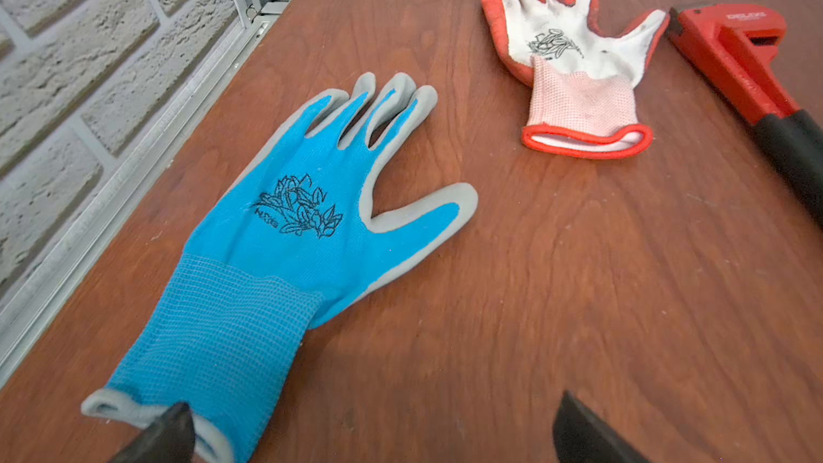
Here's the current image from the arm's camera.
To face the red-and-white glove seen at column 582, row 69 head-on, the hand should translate fourteen centimetres to the right and six centimetres up.
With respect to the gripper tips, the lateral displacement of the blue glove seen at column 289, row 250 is four centimetres to the left.
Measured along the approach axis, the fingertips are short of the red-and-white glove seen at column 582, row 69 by twenty centimetres.
